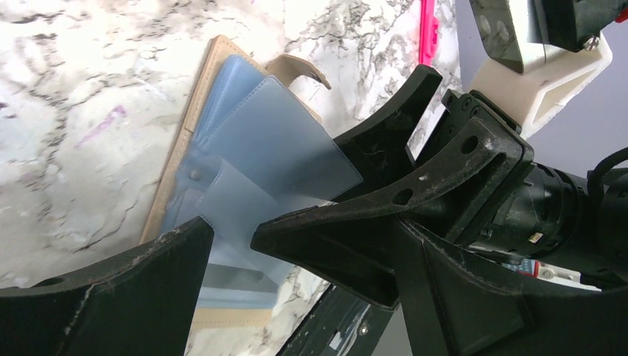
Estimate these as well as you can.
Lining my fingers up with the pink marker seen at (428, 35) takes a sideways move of 150 mm right.
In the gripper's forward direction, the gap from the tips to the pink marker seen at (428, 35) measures 318 mm.
